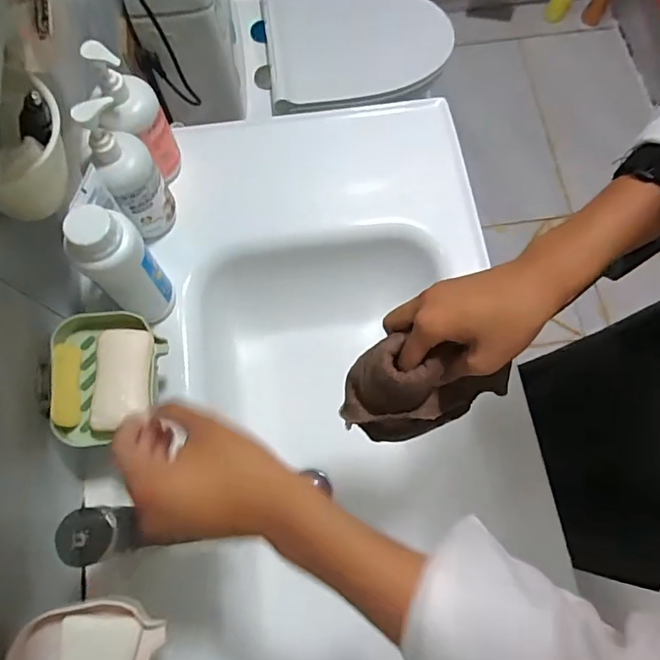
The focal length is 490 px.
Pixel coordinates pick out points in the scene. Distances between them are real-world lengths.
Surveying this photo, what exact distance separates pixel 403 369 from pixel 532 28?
1891 mm

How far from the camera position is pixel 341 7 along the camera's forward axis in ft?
4.073

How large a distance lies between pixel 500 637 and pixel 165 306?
468 mm

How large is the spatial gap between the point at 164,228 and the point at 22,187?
232 millimetres

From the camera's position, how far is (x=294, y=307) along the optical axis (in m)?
0.691

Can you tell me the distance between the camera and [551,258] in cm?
32.2

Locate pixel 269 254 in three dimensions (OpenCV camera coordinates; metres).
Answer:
(-0.079, -0.099, 0.637)

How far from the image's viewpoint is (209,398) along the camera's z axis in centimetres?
67.6

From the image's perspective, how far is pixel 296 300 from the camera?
68.6 centimetres

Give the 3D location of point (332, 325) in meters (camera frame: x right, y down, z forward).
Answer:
(0.004, -0.007, 0.715)

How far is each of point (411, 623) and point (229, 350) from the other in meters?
0.490

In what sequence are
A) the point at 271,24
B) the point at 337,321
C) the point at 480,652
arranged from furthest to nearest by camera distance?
the point at 271,24 > the point at 337,321 > the point at 480,652

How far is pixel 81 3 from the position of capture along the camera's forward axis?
74.8cm

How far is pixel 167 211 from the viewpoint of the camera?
60.2 centimetres

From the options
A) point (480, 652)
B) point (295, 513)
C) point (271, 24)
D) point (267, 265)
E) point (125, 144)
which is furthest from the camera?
point (271, 24)

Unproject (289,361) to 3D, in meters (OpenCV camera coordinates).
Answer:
(-0.060, 0.046, 0.715)

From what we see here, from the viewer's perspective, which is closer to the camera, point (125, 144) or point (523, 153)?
point (125, 144)

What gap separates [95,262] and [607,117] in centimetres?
187.7

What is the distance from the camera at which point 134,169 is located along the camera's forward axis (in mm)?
537

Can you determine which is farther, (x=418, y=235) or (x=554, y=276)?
(x=418, y=235)

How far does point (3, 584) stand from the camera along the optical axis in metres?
0.453

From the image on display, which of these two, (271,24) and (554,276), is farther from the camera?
(271,24)

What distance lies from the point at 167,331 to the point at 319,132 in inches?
13.73
